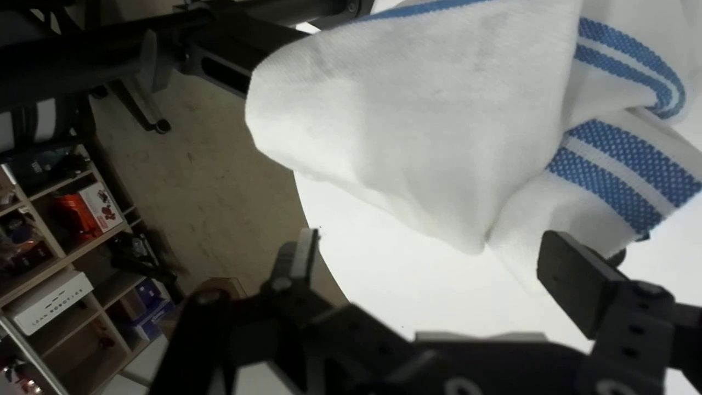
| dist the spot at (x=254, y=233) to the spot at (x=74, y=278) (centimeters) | 101 |
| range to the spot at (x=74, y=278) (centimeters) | 211 |
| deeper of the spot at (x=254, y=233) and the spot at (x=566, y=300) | spot at (x=254, y=233) |
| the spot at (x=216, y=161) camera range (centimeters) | 185 |
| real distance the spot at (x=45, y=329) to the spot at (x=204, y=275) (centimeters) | 84 |
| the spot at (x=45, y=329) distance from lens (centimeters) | 216 |
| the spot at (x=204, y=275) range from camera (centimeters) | 245 |
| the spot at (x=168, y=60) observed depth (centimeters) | 23 |
